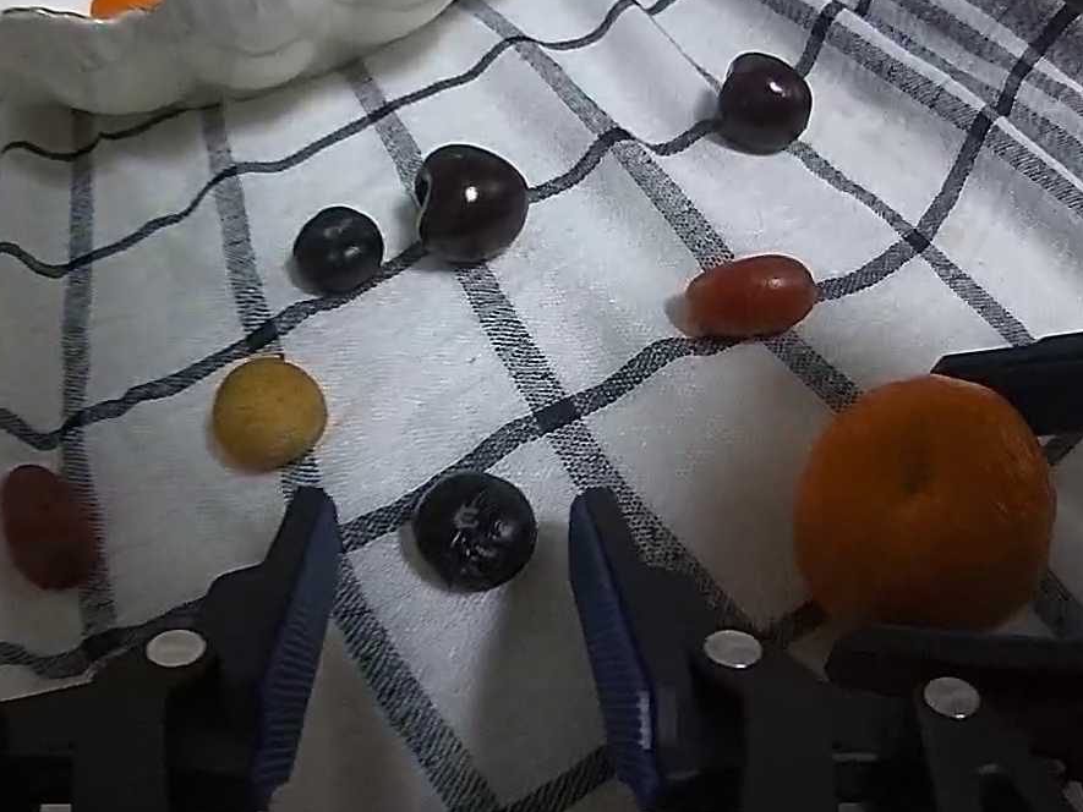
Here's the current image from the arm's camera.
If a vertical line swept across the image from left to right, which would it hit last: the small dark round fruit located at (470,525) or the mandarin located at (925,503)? The mandarin
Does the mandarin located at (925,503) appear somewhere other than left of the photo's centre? Yes
